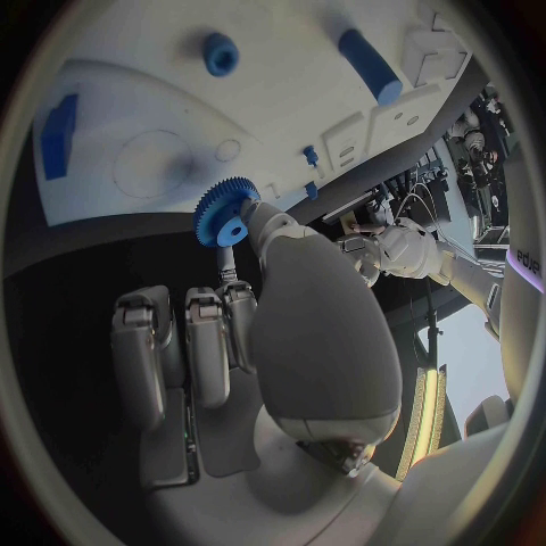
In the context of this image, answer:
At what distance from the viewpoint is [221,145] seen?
10.7 cm

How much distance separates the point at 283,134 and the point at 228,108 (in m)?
0.064

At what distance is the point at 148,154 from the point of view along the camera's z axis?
75mm

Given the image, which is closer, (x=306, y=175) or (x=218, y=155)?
(x=218, y=155)

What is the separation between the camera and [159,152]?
0.264 ft

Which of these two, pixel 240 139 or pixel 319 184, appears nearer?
pixel 240 139

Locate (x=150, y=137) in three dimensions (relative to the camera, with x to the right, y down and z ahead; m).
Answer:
(-0.074, -0.068, 0.066)

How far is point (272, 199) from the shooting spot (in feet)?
0.862

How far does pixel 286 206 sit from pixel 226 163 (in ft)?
0.725

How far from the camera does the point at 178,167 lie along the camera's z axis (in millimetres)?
103

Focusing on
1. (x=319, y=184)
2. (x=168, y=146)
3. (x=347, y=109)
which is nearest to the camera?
(x=168, y=146)

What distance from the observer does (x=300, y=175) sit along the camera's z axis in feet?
0.729

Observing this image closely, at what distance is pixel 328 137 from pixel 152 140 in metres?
0.170

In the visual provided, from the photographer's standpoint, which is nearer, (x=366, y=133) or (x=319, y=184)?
(x=366, y=133)

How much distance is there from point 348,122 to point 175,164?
0.578 ft

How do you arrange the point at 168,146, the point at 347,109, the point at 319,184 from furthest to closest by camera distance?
the point at 319,184 > the point at 347,109 > the point at 168,146

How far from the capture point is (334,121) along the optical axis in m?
0.124

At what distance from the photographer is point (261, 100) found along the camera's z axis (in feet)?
0.263

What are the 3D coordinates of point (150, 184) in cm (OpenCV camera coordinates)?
(-9.9, -5.9, 10.0)

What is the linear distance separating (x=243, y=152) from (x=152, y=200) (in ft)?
0.311

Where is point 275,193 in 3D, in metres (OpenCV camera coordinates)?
(0.011, -0.092, 0.217)

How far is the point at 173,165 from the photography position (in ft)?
0.323

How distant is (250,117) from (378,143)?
22.8 centimetres
